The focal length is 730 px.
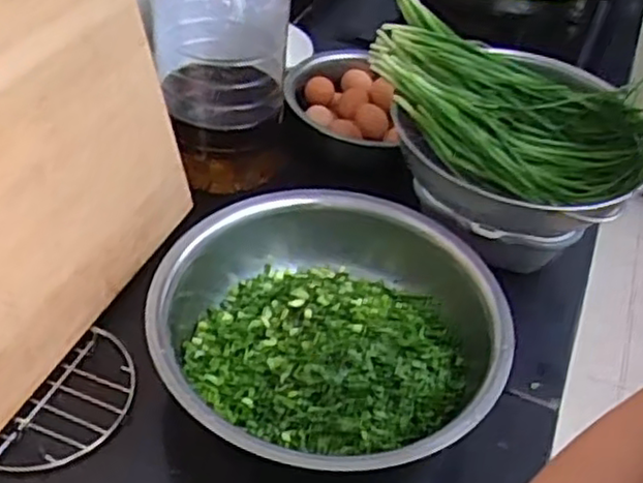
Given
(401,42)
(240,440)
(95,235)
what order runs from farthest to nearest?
1. (401,42)
2. (95,235)
3. (240,440)

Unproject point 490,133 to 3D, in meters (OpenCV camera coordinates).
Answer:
(0.204, -0.130, 0.878)

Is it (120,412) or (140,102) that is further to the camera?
(140,102)

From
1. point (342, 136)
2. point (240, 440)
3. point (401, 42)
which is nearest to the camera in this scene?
point (240, 440)

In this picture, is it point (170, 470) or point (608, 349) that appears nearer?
point (170, 470)

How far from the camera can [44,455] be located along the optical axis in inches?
26.40

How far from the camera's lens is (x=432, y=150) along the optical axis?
860 millimetres

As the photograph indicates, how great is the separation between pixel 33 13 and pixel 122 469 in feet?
1.342

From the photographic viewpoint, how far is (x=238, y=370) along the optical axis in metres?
0.700

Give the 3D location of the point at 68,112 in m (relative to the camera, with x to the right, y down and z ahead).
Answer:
(-0.233, -0.119, 0.691)

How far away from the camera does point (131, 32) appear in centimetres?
76.4

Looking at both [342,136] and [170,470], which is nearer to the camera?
[170,470]

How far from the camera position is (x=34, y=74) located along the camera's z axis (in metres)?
0.652

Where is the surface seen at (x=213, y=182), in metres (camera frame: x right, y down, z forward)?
(-0.140, -0.076, 0.962)

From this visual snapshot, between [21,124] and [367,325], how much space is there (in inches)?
14.07

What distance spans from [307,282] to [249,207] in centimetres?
11.1

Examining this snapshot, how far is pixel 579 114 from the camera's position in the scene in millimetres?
917

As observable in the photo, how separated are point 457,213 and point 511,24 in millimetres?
633

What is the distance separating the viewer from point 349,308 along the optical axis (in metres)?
0.721

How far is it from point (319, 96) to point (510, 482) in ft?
1.985

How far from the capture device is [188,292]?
2.763 feet

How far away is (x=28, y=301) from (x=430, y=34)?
541 millimetres

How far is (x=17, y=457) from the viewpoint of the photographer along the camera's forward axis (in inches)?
26.32
